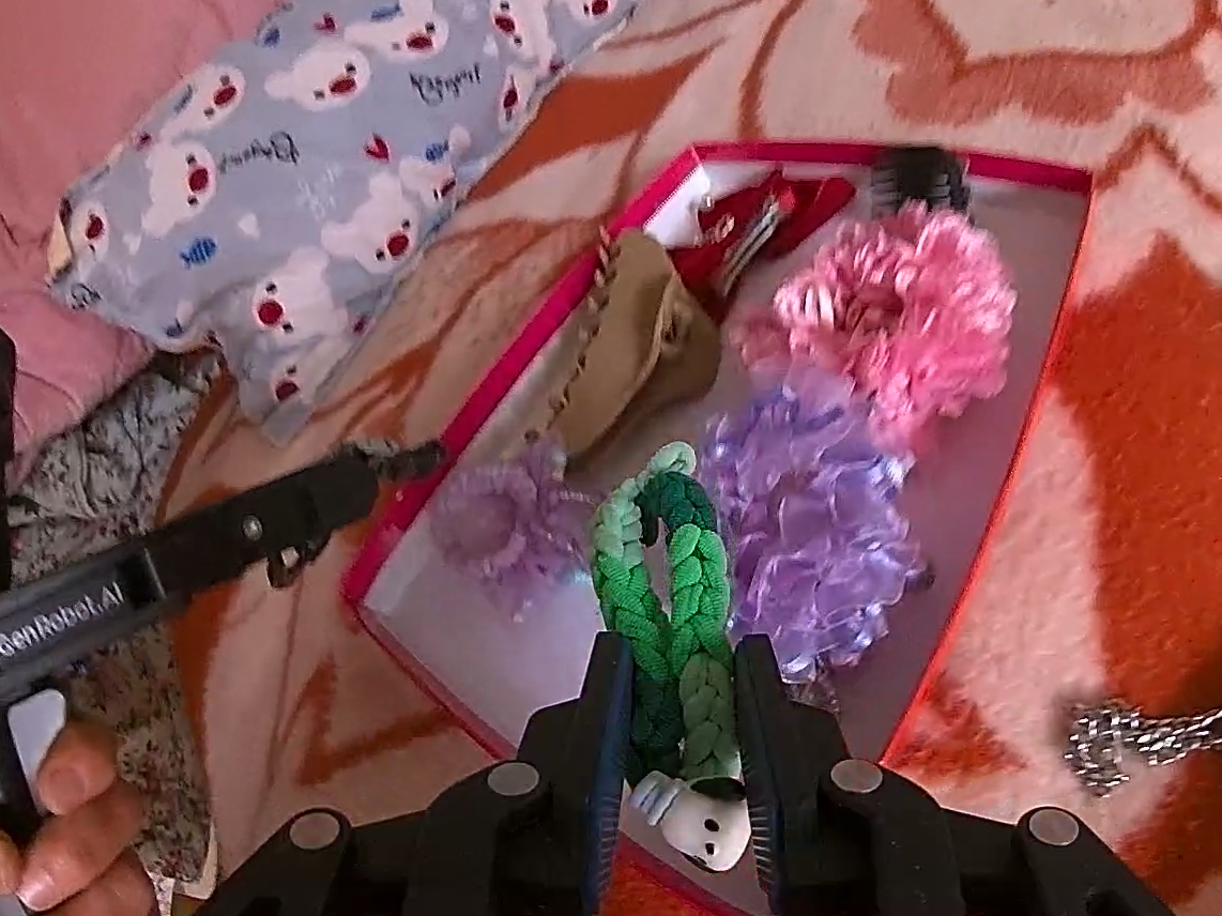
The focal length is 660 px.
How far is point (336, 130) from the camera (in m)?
0.362
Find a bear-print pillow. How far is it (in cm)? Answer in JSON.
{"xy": [266, 210], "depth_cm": 35.6}
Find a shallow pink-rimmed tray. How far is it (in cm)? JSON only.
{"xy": [492, 668], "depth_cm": 22.4}
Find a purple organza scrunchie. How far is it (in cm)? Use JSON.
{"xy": [796, 475], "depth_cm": 16.3}
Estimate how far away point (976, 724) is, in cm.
15.9
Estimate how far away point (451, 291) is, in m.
0.401
